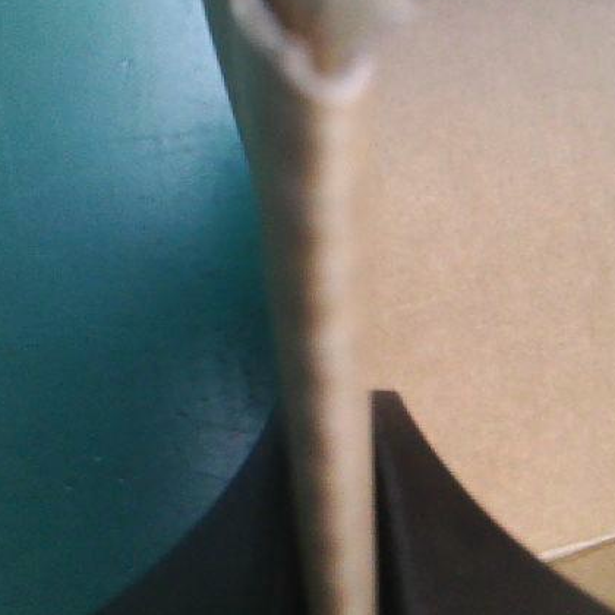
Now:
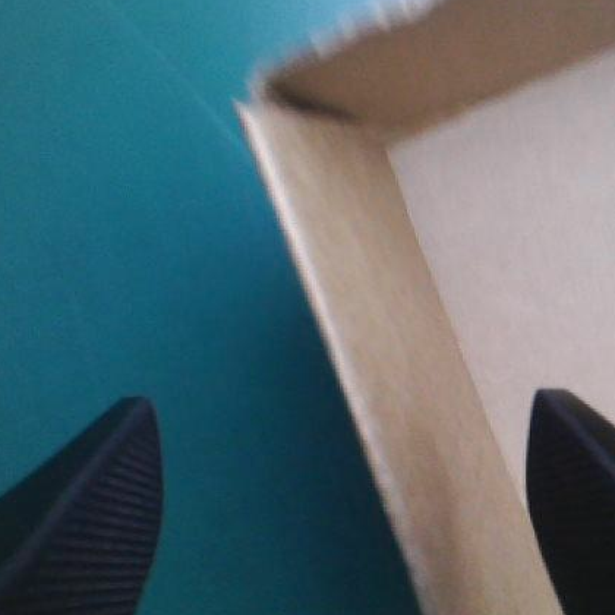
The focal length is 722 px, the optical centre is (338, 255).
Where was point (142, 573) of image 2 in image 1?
on the gripper
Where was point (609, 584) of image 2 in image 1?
on the gripper
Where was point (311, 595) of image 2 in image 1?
[196, 396]
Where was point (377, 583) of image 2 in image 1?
[259, 385]
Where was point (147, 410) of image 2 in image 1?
on the gripper
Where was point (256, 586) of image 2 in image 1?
[143, 389]
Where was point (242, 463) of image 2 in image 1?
[141, 270]
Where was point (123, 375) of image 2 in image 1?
[22, 172]
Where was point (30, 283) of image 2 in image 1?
out of view
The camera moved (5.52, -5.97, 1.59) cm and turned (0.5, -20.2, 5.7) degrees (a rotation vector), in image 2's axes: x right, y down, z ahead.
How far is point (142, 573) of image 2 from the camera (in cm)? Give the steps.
Match in image 1: it moves with the camera, so can't triangulate
Depth ~ 11.0 cm
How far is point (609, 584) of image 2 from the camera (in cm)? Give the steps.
Match in image 1: it moves with the camera, so can't triangulate
Depth ~ 8.9 cm
